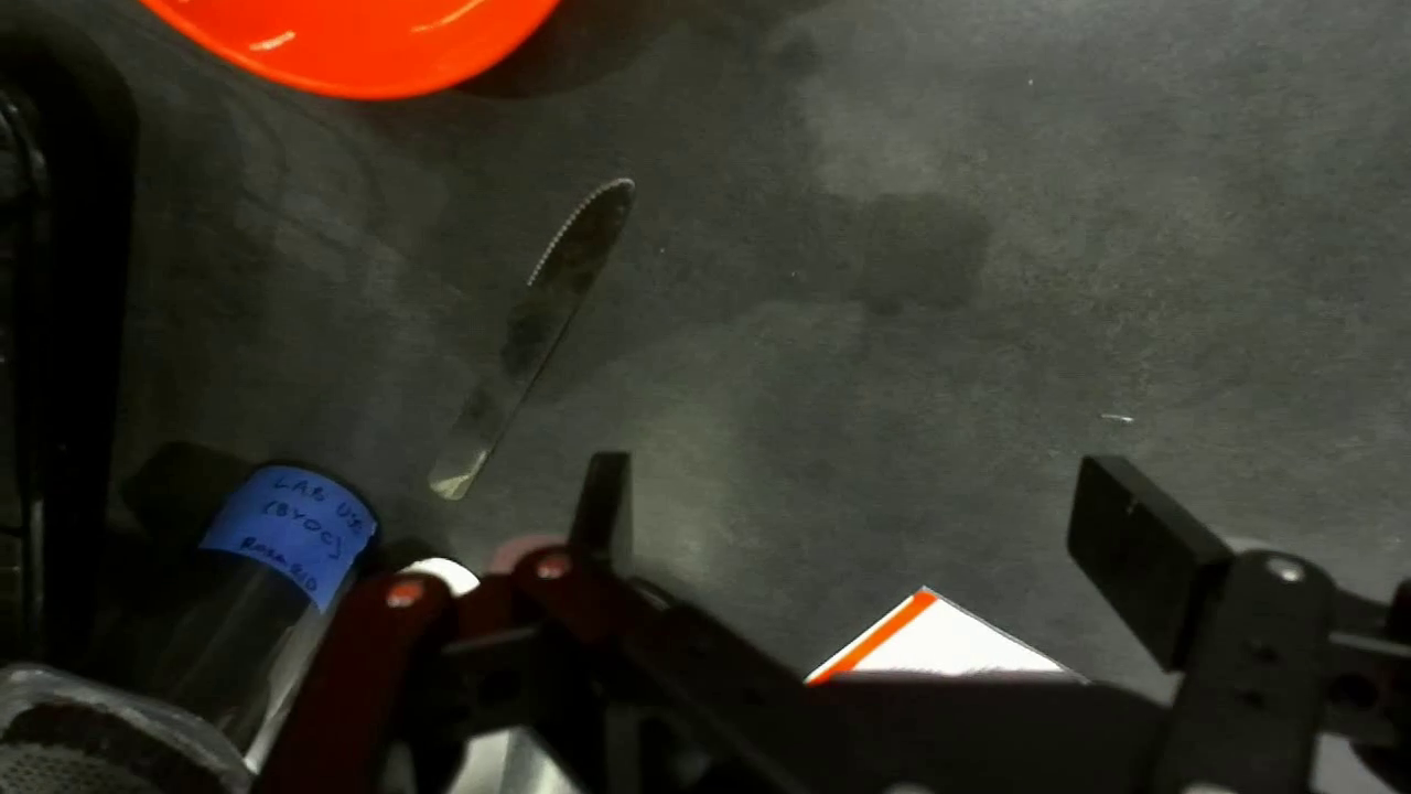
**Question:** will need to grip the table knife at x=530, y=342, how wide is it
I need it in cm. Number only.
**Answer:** 1.9

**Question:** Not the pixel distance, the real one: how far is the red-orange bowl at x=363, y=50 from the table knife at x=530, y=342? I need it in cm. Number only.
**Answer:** 11.2

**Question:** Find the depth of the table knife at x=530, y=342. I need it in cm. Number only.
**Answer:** 28.5

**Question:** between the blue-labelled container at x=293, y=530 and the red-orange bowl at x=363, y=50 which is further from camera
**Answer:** blue-labelled container

